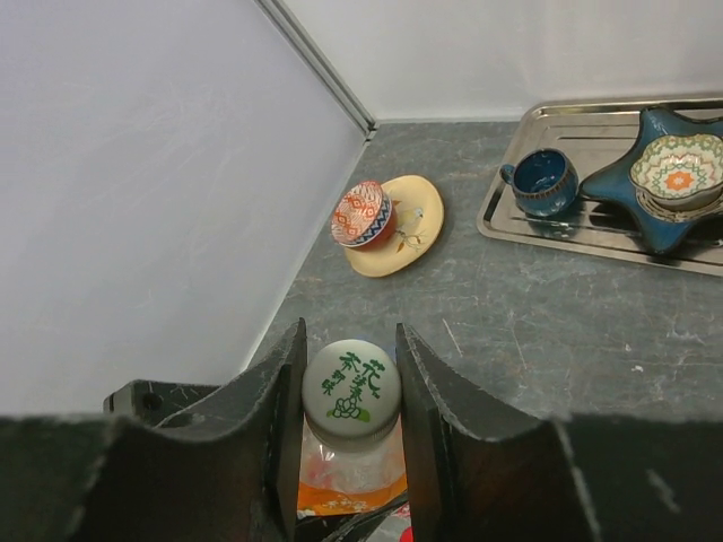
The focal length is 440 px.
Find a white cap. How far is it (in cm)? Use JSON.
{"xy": [353, 384], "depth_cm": 12.7}
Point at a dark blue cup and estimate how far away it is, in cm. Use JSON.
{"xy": [543, 181], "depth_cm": 62.9}
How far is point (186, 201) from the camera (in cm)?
77.1
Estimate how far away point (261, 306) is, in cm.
92.6
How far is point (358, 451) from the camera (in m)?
0.125
